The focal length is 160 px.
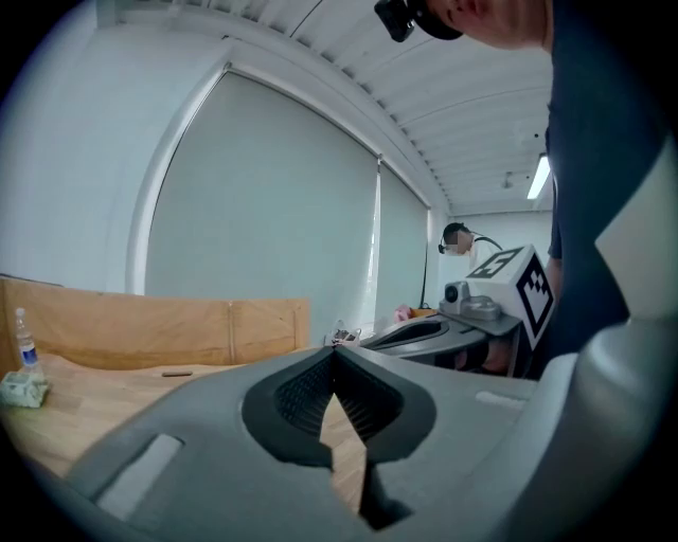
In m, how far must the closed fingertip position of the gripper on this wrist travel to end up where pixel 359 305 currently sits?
1.543

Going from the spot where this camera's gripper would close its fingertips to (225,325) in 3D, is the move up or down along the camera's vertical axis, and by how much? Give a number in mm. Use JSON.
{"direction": "down", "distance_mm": 183}

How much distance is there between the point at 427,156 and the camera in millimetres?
1998

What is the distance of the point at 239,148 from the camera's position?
754mm

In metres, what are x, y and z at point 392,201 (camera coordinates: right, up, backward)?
(0.727, 0.911, -1.978)

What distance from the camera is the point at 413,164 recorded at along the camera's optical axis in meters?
2.040

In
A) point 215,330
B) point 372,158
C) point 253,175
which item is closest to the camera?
point 215,330

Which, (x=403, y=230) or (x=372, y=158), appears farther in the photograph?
(x=403, y=230)

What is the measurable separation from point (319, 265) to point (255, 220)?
22.28 inches

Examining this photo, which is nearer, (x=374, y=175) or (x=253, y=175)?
(x=253, y=175)

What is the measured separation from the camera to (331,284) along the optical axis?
1.333m

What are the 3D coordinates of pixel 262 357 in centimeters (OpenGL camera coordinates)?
(-36.4, -42.2, -67.1)

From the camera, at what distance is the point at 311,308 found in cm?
121.0

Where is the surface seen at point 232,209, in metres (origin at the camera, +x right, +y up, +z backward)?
(-0.596, 0.344, -0.778)

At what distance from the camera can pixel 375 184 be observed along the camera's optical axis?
1.732 m

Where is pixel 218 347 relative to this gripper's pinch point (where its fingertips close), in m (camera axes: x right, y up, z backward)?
(-0.511, -0.277, -0.434)

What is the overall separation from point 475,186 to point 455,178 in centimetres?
51.9

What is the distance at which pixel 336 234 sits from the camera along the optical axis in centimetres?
134.9

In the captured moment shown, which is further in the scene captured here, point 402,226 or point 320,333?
point 402,226

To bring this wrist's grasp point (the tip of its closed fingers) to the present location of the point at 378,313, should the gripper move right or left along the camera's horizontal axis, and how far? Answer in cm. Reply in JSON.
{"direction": "right", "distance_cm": 46.2}

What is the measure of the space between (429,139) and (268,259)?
2.507m

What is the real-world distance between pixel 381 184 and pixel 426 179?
129.1cm

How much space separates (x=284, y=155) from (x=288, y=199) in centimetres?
34.3

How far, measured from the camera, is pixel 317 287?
1.239 m

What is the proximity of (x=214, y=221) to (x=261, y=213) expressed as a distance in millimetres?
280

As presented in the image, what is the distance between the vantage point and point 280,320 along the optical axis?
29.66 inches

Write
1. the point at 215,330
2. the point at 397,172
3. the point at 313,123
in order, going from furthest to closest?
1. the point at 397,172
2. the point at 313,123
3. the point at 215,330
